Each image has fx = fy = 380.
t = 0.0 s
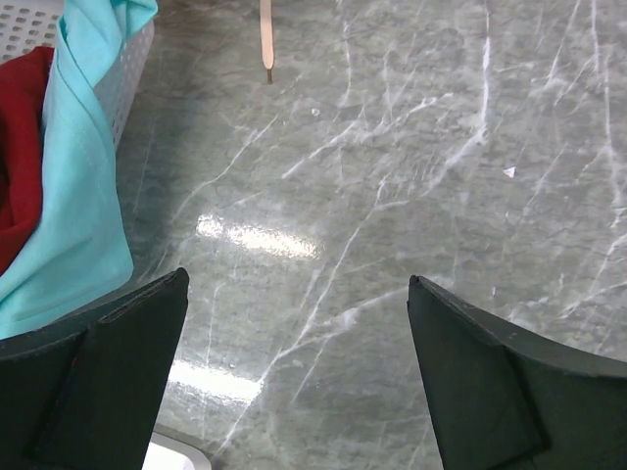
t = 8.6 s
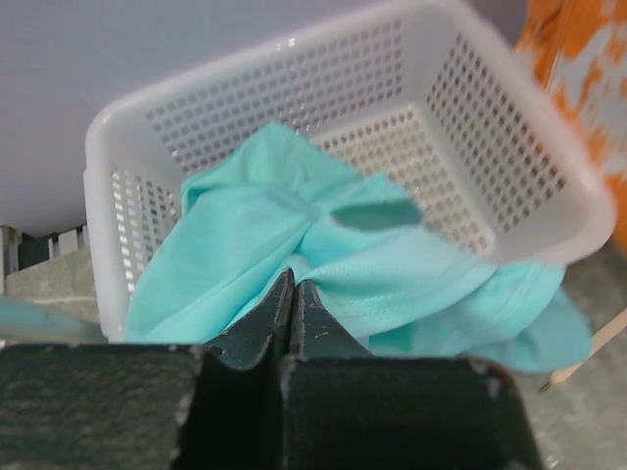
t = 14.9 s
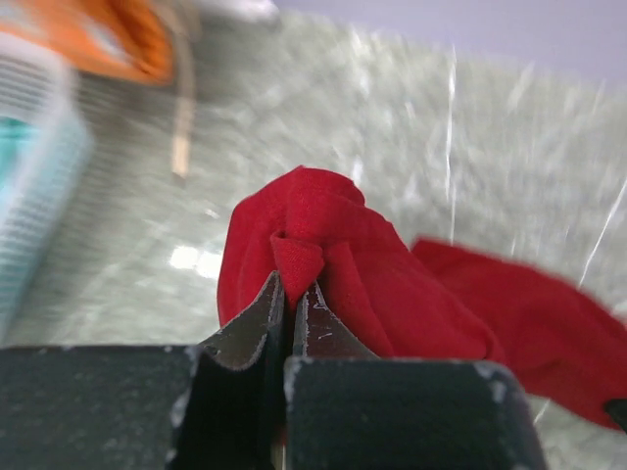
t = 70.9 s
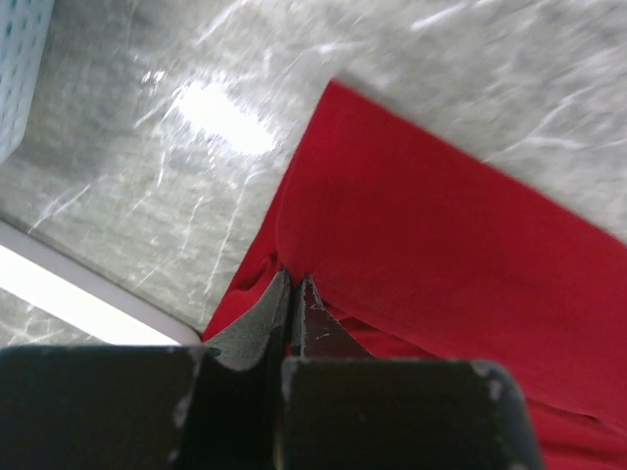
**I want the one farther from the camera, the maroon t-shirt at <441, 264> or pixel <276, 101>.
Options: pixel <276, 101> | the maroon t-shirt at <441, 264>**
the maroon t-shirt at <441, 264>

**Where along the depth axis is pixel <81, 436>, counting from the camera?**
29 millimetres

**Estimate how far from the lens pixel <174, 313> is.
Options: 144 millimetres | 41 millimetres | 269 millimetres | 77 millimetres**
269 millimetres

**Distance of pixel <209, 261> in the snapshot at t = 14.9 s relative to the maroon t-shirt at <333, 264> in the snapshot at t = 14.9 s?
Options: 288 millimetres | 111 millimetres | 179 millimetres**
288 millimetres

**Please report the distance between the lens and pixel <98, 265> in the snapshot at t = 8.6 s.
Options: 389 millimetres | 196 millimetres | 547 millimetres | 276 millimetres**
276 millimetres

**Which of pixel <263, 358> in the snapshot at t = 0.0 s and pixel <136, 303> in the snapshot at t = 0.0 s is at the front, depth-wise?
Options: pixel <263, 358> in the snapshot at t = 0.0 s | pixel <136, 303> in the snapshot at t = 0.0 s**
pixel <136, 303> in the snapshot at t = 0.0 s

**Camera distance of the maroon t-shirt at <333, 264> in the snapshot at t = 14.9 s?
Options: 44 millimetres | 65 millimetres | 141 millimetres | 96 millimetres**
141 millimetres

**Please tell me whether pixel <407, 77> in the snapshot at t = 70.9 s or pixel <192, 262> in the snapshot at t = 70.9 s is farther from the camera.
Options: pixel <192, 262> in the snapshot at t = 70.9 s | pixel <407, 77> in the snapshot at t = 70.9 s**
pixel <192, 262> in the snapshot at t = 70.9 s

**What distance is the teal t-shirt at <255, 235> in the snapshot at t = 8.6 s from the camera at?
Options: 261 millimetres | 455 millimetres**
261 millimetres

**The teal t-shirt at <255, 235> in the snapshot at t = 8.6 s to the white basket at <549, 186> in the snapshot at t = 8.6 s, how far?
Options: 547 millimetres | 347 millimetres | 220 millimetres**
220 millimetres

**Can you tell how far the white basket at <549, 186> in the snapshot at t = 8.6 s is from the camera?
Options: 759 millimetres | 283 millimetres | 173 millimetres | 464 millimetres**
283 millimetres

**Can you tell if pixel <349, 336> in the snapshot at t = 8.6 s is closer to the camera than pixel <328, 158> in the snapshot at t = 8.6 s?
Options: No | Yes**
Yes

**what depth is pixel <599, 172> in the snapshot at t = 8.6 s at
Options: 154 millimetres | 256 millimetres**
256 millimetres

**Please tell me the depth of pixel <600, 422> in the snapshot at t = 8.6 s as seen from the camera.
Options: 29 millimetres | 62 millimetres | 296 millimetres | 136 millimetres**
296 millimetres

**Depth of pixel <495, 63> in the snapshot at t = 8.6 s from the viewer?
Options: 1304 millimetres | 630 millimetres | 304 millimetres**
304 millimetres

